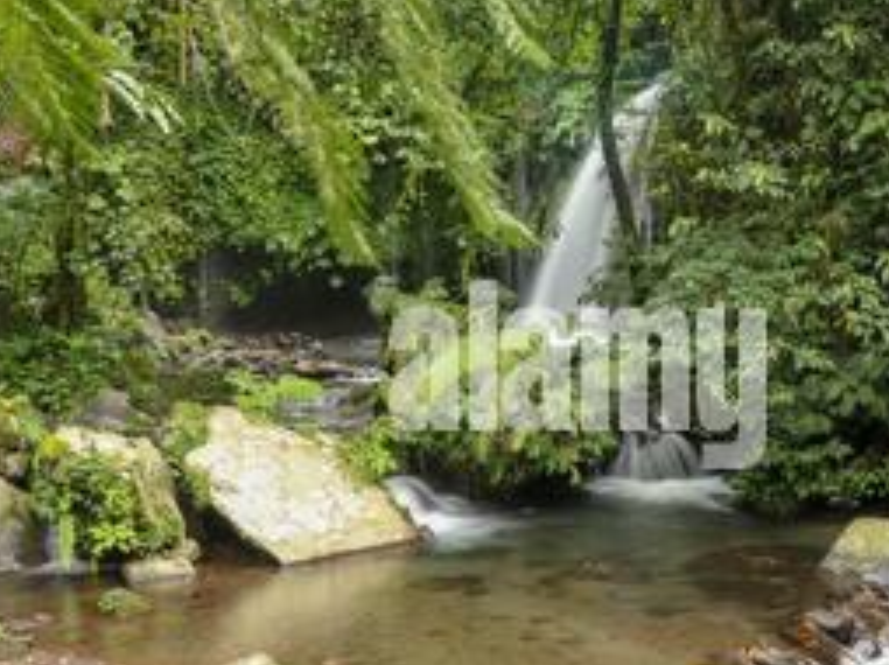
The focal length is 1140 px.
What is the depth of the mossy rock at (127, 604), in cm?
655.7
